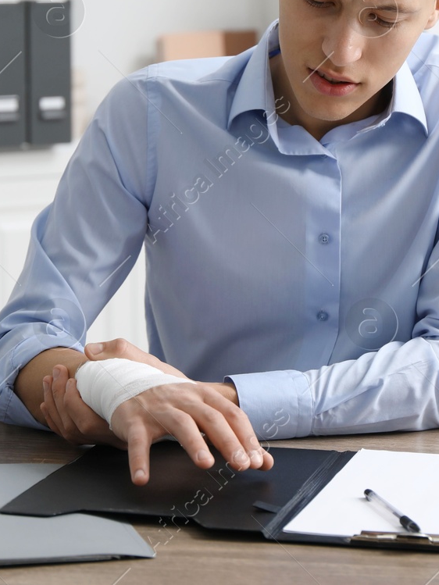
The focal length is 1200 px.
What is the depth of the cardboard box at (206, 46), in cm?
320.3
